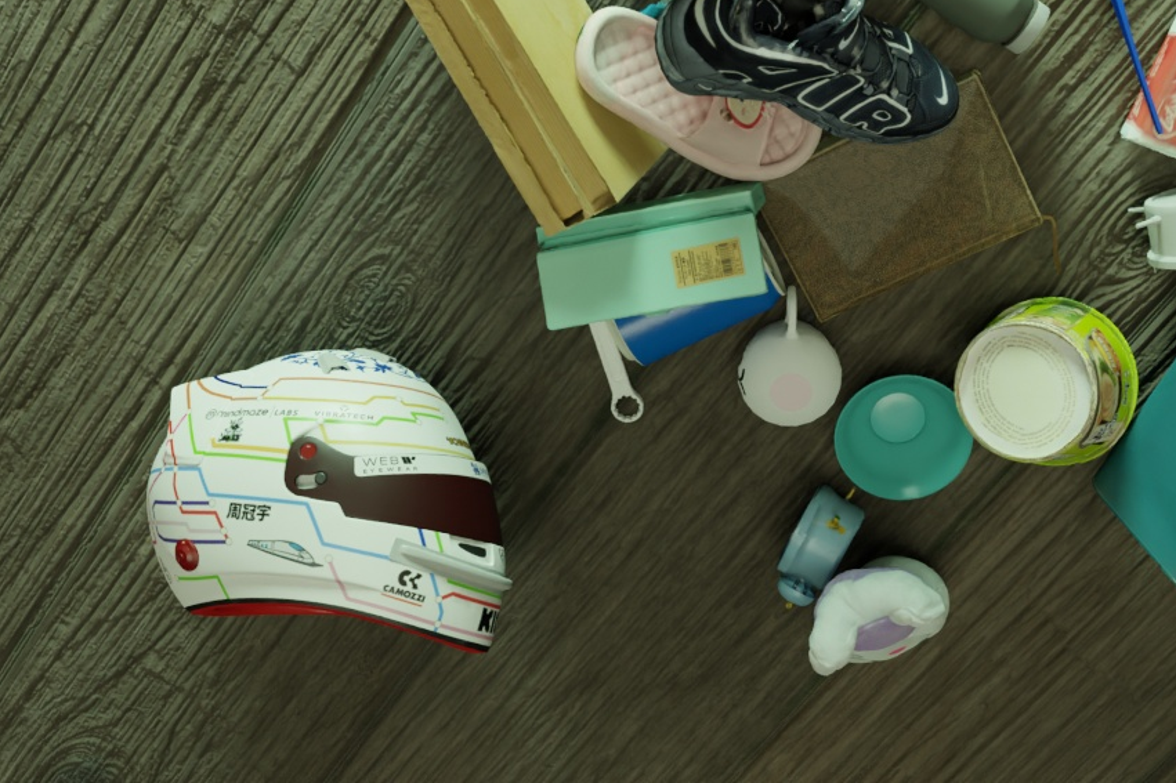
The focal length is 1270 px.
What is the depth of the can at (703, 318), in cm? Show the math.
Edges: (623, 356), (774, 263)
Actual size across the line of sight ≈ 15.2 cm
Size in pixels = √((774 - 623)² + (356 - 263)²) = 177 px
Depth = focal length · actual size / size in pixels = 1270 · 15.2 / 177 = 109.1 cm
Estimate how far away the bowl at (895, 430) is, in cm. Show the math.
Edges: (833, 443), (974, 443)
Actual size across the line of sight ≈ 12.6 cm
Size in pixels = 974 - 833 = 141 px
Depth = focal length · actual size / size in pixels = 1270 · 12.6 / 141 = 113.5 cm
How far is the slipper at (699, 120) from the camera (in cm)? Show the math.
Edges: (581, 31), (794, 171)
Actual size across the line of sight ≈ 20.3 cm
Size in pixels = √((794 - 581)² + (171 - 31)²) = 255 px
Depth = focal length · actual size / size in pixels = 1270 · 20.3 / 255 = 101.1 cm
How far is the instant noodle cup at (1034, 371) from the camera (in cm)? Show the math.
Edges: (954, 381), (1138, 381)
Actual size across the line of sight ≈ 15.4 cm
Size in pixels = 1138 - 954 = 184 px
Depth = focal length · actual size / size in pixels = 1270 · 15.4 / 184 = 106.3 cm
